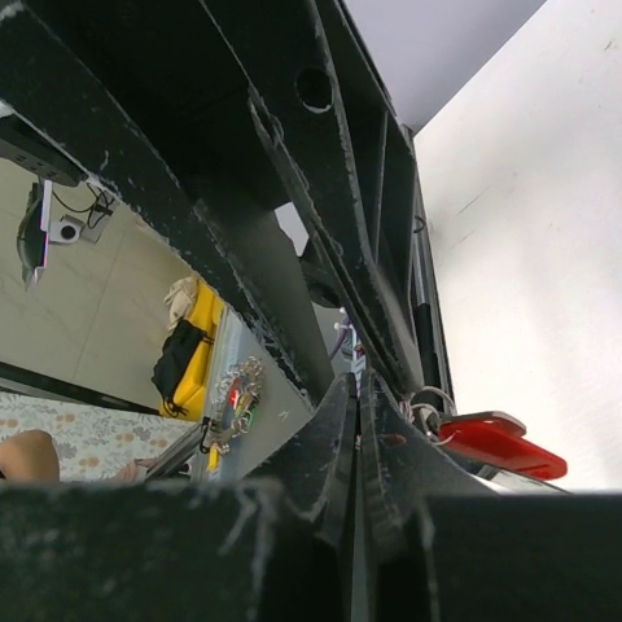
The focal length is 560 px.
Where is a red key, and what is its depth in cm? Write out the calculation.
Pixel: (502, 446)
Opposite edges: (498, 466), (512, 419)
Apparent size = √((512 − 498)² + (466 − 419)²) = 49 px
Physical size ≈ 1.6 cm
Distance = focal length × physical size / apparent size = 560 × 1.6 / 49 = 18.3 cm
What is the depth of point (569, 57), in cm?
56.7
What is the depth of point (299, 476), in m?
0.079
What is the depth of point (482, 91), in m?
0.679
